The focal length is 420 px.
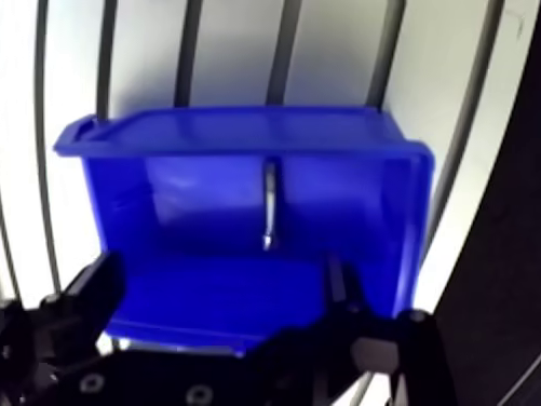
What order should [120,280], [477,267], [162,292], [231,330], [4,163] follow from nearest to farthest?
[120,280] < [231,330] < [162,292] < [4,163] < [477,267]

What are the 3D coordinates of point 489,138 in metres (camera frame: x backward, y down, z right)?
(-0.203, -0.036, 0.120)

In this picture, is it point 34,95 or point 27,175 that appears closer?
point 34,95

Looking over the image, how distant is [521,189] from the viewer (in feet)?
3.776

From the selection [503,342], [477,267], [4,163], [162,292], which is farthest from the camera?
[503,342]

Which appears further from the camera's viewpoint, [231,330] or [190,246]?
[190,246]

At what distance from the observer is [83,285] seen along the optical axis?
137 mm

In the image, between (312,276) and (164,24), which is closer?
(164,24)

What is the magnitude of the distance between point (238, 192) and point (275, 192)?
0.079 feet

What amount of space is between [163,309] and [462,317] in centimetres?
146.8

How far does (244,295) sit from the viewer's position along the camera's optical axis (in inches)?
8.67

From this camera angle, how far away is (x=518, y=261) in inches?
49.71

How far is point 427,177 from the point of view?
140mm

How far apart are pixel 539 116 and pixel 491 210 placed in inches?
13.52

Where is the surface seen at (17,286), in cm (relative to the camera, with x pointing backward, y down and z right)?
(-31.0, 7.1, -22.3)

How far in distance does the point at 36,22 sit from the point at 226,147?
16.6 centimetres

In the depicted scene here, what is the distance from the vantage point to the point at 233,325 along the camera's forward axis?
7.83 inches

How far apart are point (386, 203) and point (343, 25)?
0.093 metres

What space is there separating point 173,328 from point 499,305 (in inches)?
59.17

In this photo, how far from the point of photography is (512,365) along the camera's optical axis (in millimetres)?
1485

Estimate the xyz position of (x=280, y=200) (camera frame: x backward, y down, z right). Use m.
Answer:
(-0.231, -0.001, 0.005)

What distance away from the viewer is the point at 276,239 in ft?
0.798

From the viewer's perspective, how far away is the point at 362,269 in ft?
0.759
